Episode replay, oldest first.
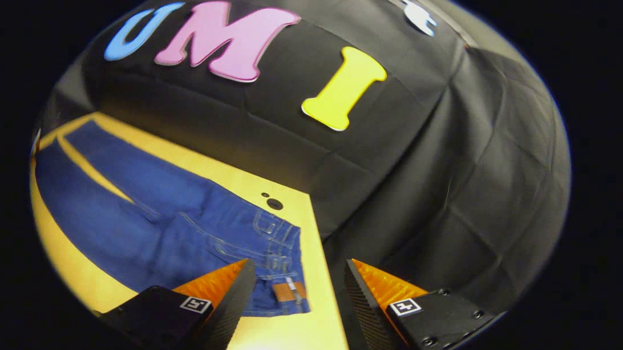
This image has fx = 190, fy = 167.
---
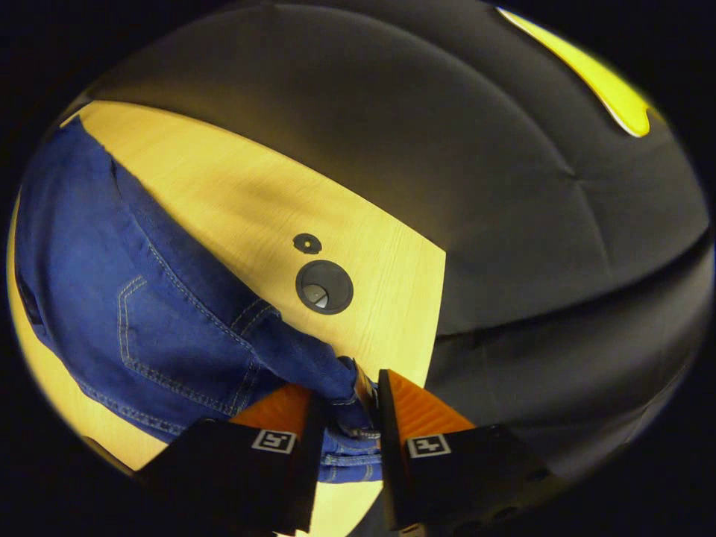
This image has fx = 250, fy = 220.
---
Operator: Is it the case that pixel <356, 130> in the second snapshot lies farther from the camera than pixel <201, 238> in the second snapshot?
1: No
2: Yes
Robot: 2
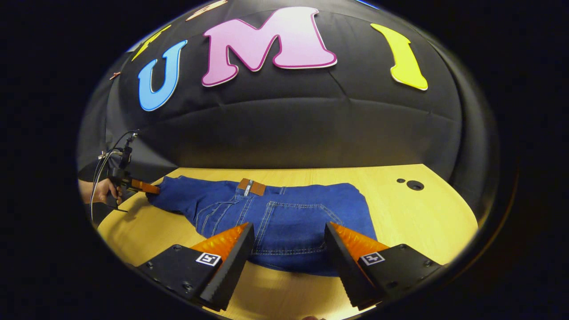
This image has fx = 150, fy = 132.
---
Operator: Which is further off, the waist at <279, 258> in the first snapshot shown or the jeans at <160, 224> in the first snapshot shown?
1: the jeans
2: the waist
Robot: 2
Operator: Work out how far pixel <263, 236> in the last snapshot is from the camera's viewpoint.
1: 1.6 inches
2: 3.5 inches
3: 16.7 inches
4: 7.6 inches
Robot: 4
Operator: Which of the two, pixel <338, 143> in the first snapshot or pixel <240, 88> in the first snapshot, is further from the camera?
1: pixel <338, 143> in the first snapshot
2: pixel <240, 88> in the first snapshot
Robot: 1
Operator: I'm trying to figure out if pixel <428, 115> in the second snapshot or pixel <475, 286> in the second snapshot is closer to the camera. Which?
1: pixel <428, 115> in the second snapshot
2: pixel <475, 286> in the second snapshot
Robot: 1
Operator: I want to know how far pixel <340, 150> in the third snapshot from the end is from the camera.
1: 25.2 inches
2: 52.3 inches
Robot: 1
